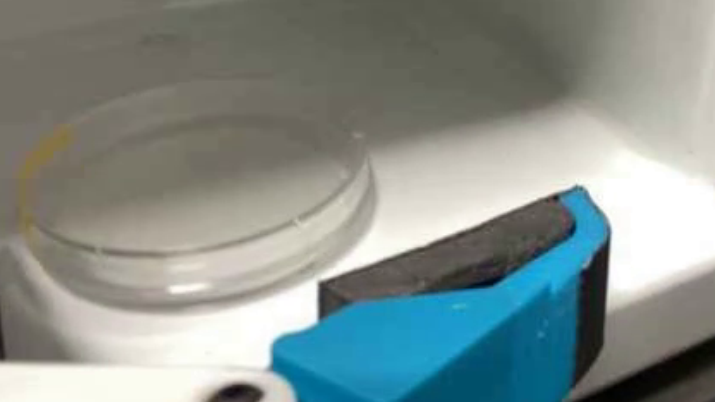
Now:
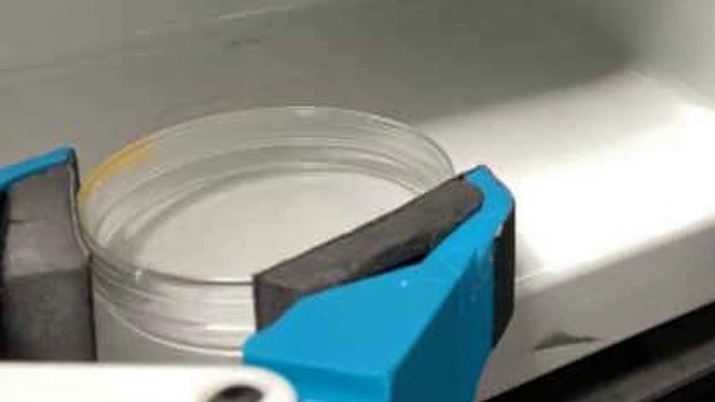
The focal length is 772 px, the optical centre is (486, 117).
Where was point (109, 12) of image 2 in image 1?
[4, 1]
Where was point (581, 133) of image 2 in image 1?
[511, 175]
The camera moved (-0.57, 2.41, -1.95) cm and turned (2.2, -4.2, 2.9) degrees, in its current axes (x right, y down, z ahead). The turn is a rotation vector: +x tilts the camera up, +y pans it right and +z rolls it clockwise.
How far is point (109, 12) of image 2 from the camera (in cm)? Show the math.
Match in image 1: (4, 1)
Lens distortion: small
Corrected for the turn = (4, 1) rotated by (-2.2, 4.2, -2.9) degrees = (77, 57)
Parallax in y = 57 - 12 = 45 px
Pixels from centre = 57 - 117 = -60 px
Depth = (focal length × move down - pixels from centre × move ahead) / parallax = (772 × 2.41 - (-60) × (-1.95)) / 45 = (1860.52 - 117) / 45 = 1743.52 / 45 = 38.7 cm
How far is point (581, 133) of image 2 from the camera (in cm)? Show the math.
Match in image 1: (511, 175)
Lens distortion: small
Corrected for the turn = (511, 175) rotated by (-2.2, 4.2, -2.9) degrees = (572, 203)
Parallax in y = 203 - 133 = 70 px
Pixels from centre = 203 - 117 = 86 px
Depth = (focal length × move down - pixels from centre × move ahead) / parallax = (772 × 2.41 - 86 × (-1.95)) / 70 = (1860.52 - (-167.7)) / 70 = 2028.22 / 70 = 29.0 cm
